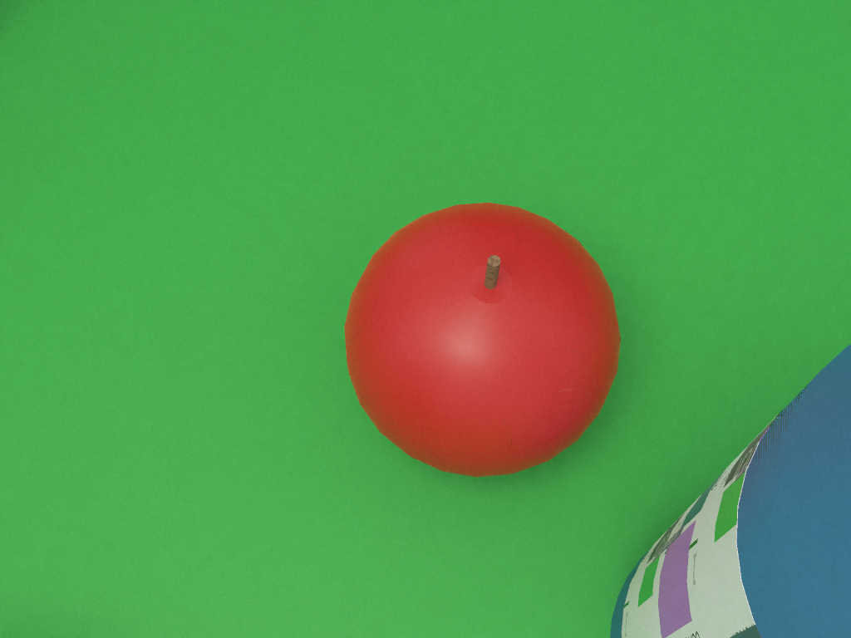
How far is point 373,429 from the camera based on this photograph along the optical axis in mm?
263

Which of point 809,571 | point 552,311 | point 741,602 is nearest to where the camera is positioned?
point 809,571

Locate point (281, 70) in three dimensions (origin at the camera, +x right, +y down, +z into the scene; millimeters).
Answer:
(-41, -71, 307)

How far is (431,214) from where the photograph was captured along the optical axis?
235mm

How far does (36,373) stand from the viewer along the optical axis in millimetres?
268

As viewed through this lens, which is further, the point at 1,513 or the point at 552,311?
the point at 1,513

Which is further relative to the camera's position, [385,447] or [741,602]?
[385,447]

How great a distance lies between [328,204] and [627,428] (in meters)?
0.098

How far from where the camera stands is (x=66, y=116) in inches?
11.78

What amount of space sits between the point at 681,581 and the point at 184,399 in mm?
136

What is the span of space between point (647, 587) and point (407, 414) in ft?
0.192

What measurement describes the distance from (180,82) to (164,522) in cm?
12.6

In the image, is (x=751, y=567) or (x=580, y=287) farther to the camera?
(x=580, y=287)

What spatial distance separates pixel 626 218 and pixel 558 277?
75mm

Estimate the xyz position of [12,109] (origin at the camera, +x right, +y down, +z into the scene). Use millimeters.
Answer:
(-115, -59, 300)

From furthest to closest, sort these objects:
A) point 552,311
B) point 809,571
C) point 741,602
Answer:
point 552,311, point 741,602, point 809,571

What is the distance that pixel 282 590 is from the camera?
0.247 meters

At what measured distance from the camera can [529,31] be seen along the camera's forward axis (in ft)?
1.030

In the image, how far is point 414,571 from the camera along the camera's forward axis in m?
0.249

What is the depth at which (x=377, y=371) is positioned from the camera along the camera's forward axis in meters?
0.223

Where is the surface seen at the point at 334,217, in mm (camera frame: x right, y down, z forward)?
(-24, -27, 288)

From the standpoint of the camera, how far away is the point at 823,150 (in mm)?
299
